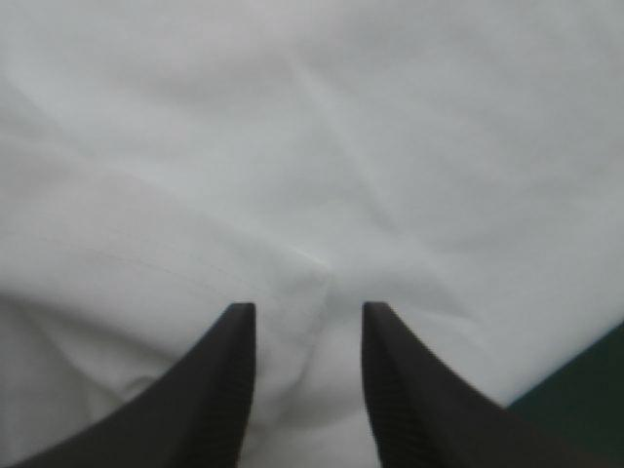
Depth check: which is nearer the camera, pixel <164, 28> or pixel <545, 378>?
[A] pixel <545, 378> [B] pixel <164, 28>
B
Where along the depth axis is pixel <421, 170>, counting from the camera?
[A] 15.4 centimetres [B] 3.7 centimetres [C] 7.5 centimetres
A
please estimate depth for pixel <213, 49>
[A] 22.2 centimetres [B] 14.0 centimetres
B
